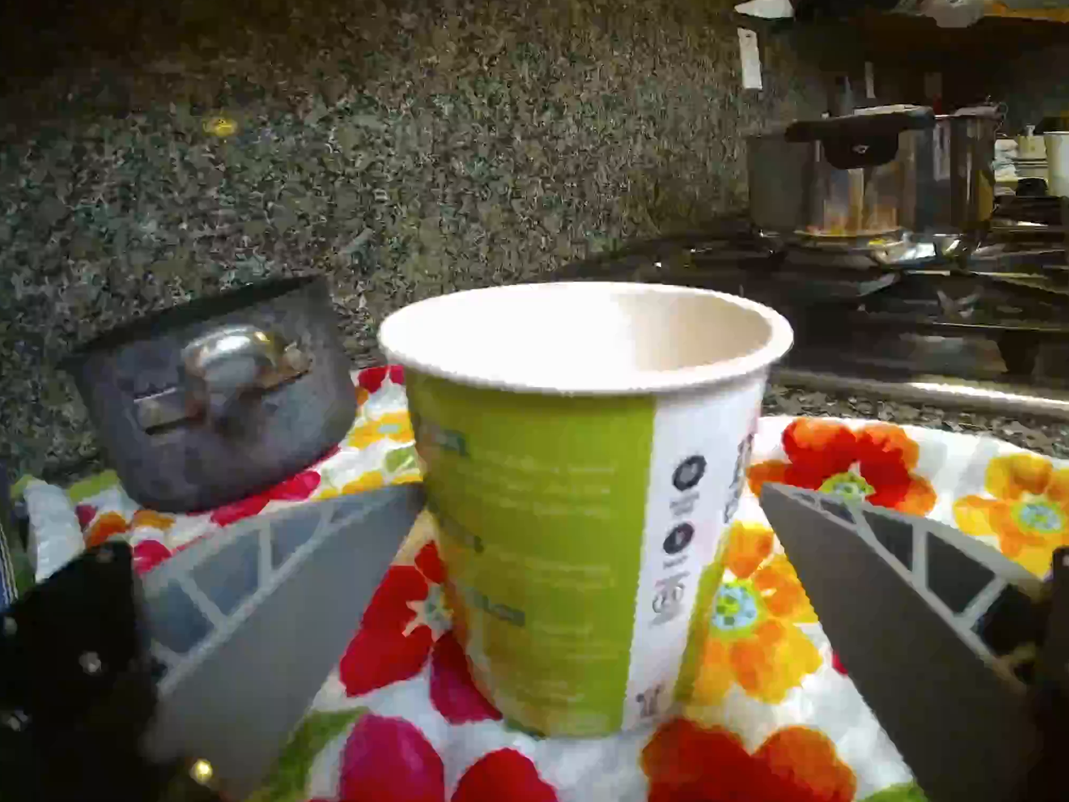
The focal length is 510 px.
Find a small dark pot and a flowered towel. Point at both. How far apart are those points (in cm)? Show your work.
Small dark pot: pixel (212, 398), depth ≈ 22.5 cm
Flowered towel: pixel (401, 771), depth ≈ 10.9 cm
Gap across the image ≈ 15.5 cm
Depth gap = 22.5 − 10.9 = 11.6 cm
Distance = √(gap across the image² + depth gap²) = √(15.5² + 11.6²) = 19.4 cm
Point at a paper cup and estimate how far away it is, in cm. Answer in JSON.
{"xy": [585, 416], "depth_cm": 7.2}
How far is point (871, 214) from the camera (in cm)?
35.1
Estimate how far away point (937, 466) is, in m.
0.179
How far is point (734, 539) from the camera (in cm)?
17.4
